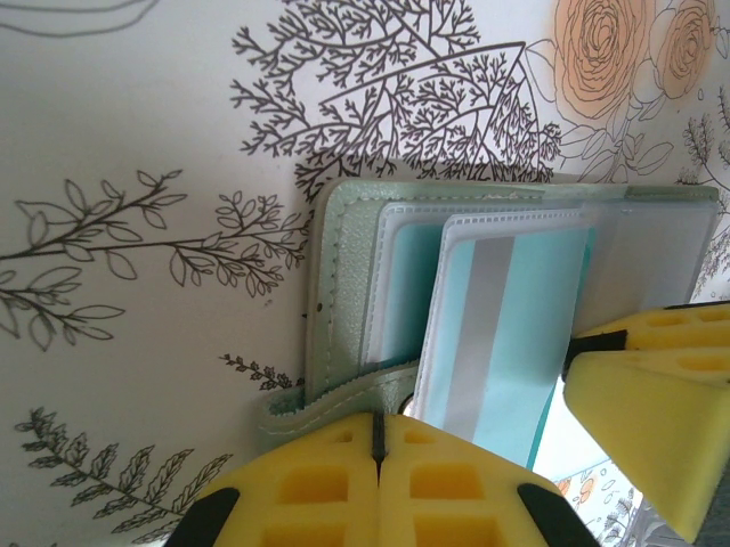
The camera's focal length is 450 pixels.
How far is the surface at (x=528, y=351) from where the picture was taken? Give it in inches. about 4.5 inches
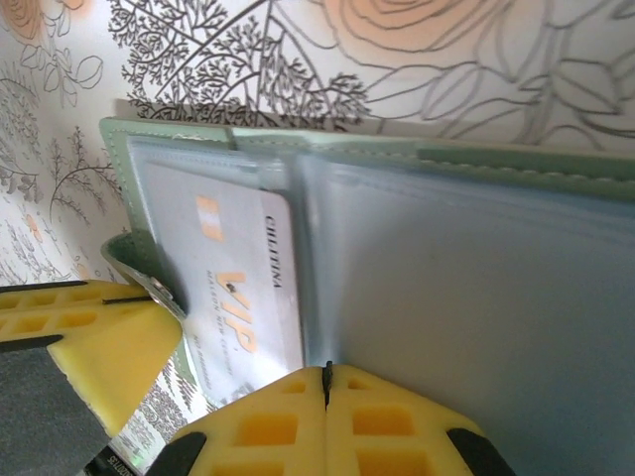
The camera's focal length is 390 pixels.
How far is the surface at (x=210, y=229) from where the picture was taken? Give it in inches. about 3.9 inches
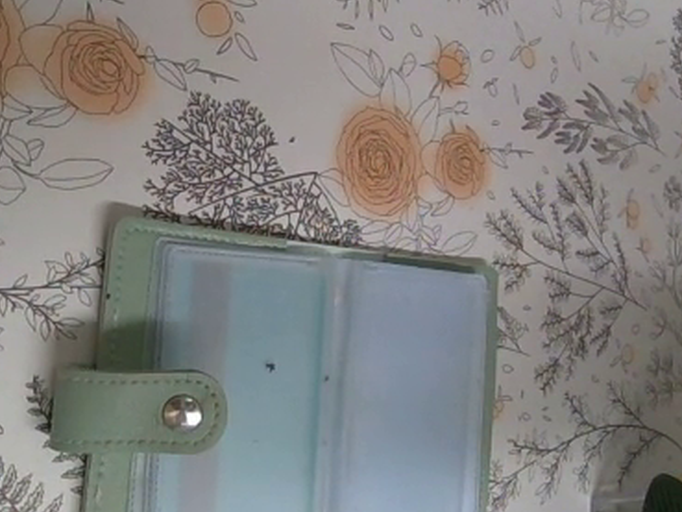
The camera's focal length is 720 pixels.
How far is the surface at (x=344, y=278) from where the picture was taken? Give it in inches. about 9.4 inches
